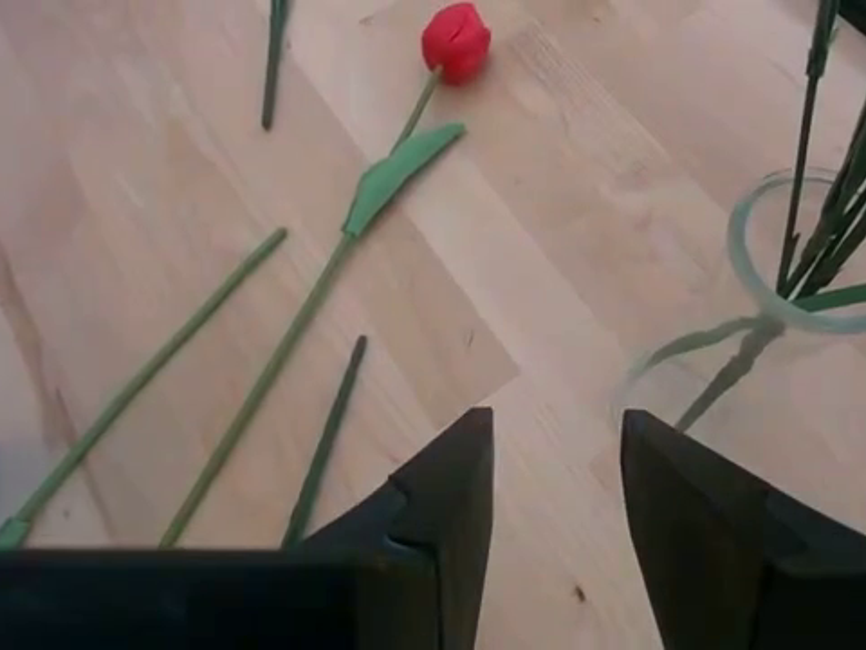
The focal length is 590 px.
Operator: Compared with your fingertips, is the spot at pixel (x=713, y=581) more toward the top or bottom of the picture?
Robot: bottom
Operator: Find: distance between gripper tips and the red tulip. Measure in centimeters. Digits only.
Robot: 28.1
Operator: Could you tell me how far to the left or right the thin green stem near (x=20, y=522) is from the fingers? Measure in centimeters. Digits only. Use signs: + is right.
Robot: -22.1
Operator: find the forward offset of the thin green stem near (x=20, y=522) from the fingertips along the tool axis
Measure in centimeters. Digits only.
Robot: 10.9
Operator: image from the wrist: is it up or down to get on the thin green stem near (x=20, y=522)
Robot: down
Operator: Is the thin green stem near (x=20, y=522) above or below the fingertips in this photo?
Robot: below
